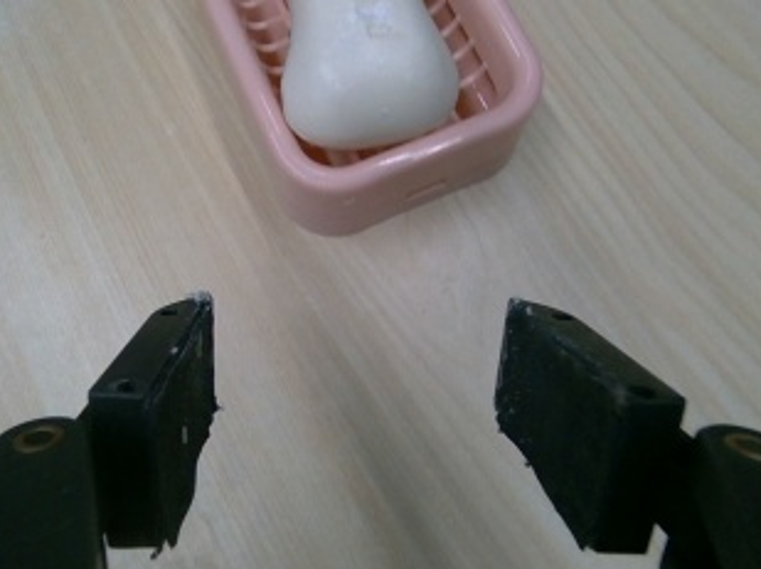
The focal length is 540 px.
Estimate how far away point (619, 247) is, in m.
0.178
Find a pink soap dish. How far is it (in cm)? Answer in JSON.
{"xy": [343, 190], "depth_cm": 15.4}
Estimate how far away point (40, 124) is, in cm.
20.0
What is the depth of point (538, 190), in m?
0.184
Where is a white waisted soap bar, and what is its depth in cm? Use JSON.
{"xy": [368, 84], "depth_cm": 14.4}
